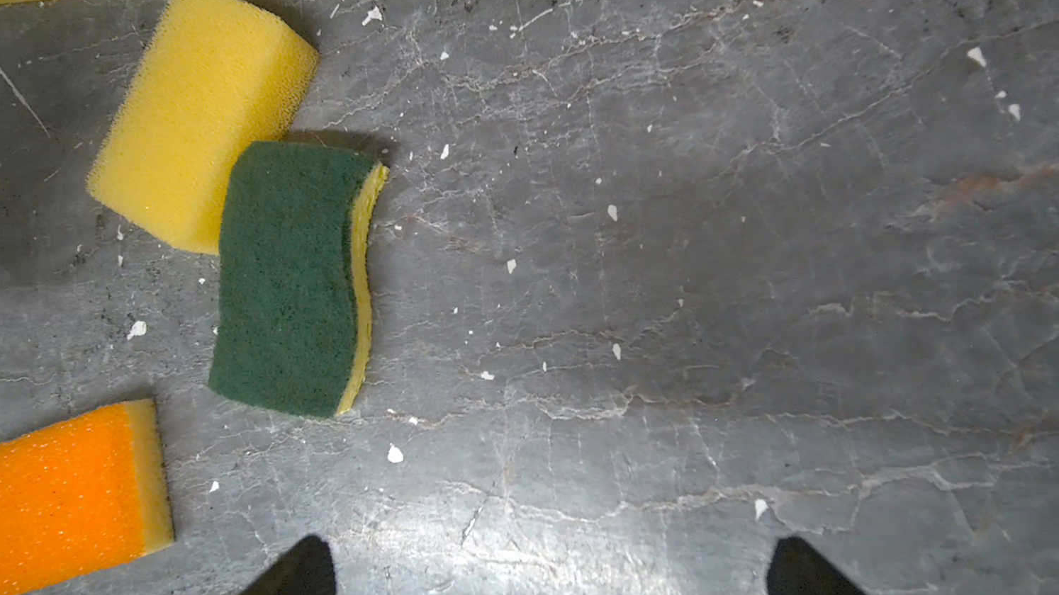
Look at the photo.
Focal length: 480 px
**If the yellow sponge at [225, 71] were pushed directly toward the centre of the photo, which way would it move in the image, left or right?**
Right

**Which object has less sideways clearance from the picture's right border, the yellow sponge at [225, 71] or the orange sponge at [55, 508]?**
The yellow sponge

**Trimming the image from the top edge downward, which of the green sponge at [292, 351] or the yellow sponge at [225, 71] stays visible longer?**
The green sponge

